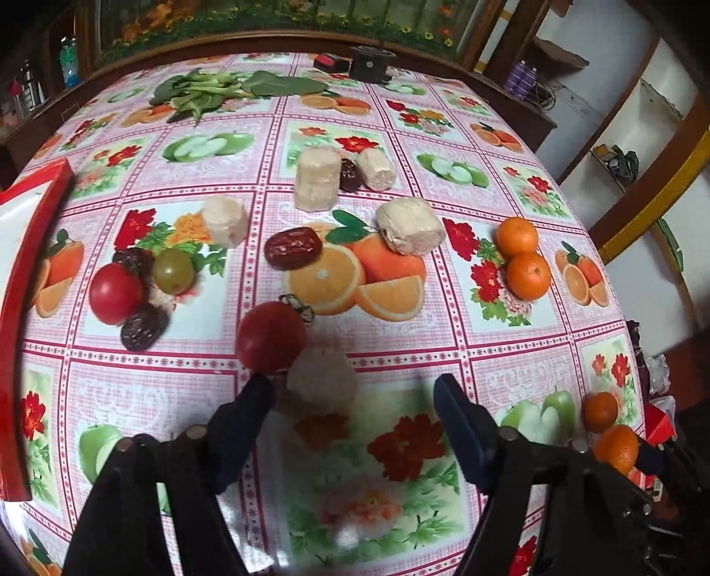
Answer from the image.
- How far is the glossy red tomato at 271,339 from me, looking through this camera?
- The glossy red tomato at 271,339 sits about 105 mm away.
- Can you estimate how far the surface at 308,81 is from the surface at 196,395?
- 397 mm
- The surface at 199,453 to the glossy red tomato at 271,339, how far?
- Roughly 54 mm.
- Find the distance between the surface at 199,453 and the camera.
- About 62 mm from the camera.
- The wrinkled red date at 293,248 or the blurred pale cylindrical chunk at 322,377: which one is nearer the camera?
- The blurred pale cylindrical chunk, by the look of it.
